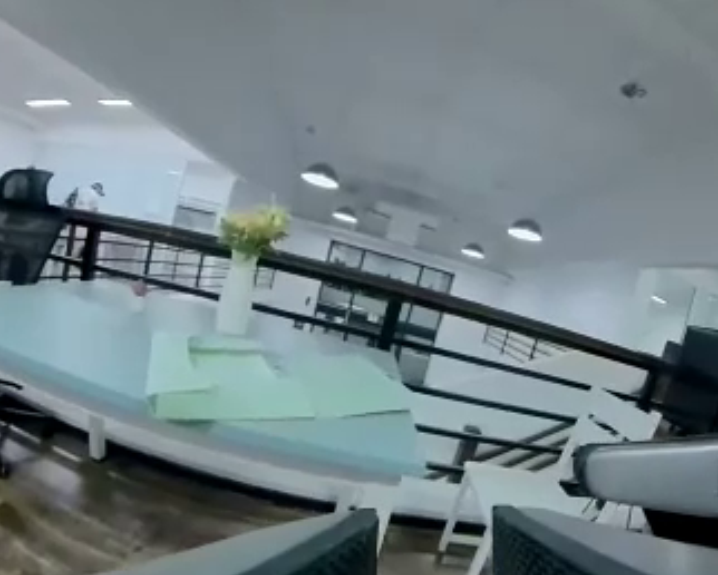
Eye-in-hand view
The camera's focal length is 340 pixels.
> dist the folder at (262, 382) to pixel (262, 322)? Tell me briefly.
They're about 0.60 m apart.
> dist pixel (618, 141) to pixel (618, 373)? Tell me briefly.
They're about 2.32 m apart.
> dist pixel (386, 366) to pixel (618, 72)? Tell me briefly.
They're about 3.07 m apart.
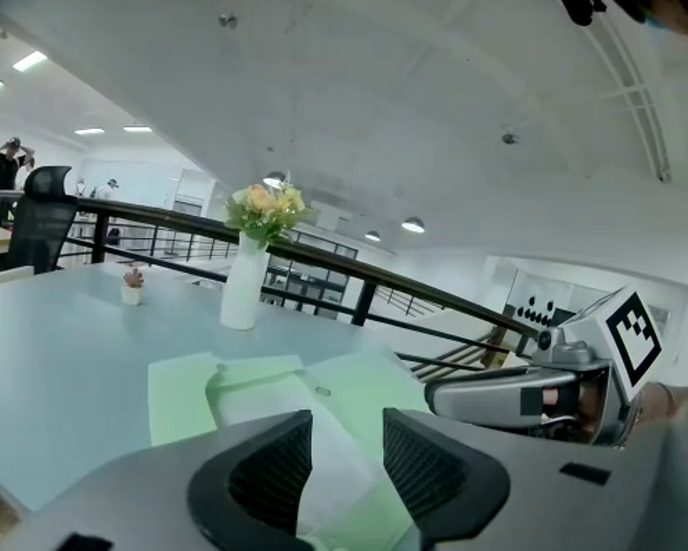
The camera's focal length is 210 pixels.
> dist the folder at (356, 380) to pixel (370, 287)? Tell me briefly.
They're about 0.62 m apart.
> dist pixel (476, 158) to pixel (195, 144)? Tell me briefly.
They're about 4.50 m apart.
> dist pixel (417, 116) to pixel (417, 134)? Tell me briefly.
They're about 0.31 m apart.
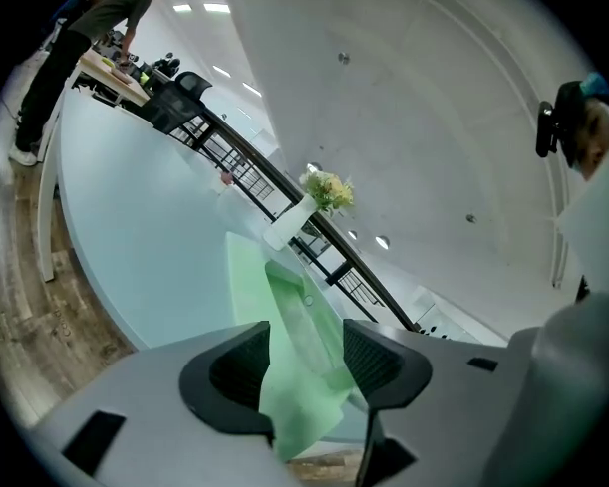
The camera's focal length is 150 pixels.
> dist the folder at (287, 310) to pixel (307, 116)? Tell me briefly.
They're about 4.41 m apart.
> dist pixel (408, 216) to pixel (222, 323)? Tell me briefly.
They're about 4.29 m apart.
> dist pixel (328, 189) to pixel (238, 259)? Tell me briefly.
They're about 0.36 m apart.
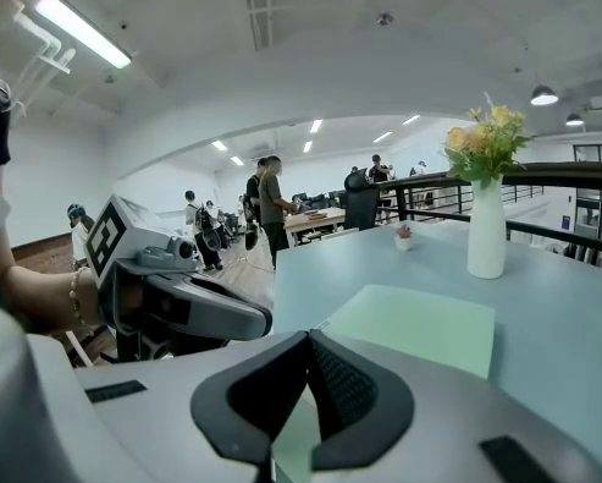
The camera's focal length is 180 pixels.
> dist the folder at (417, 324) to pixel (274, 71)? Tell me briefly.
They're about 3.21 m apart.
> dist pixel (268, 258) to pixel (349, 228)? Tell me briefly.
They're about 2.27 m apart.
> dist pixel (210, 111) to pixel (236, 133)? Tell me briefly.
They're about 0.51 m apart.
